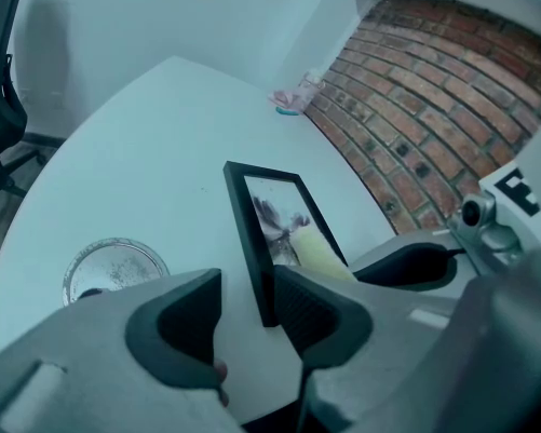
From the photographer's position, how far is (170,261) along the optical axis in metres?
0.093

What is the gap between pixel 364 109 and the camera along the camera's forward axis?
1.440 feet

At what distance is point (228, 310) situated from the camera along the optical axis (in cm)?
9.9

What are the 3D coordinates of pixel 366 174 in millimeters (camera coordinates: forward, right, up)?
(450, 290, 117)

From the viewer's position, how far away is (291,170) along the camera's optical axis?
24.9cm

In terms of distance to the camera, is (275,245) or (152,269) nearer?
(152,269)

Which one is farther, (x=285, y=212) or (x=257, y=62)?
(x=257, y=62)

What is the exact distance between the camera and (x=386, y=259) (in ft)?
0.387

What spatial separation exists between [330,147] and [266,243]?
1.626ft

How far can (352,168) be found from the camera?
19.21 inches

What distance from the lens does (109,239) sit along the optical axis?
0.074 meters

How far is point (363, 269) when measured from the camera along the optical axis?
0.392ft

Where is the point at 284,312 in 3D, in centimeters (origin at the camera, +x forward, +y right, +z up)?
(10.6, 1.1, -6.5)

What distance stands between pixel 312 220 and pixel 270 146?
152 mm

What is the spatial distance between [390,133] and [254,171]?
45.9cm

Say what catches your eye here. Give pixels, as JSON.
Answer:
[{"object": "round glass dish", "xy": [115, 267]}]

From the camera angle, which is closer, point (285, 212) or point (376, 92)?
point (285, 212)

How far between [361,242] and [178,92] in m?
0.402
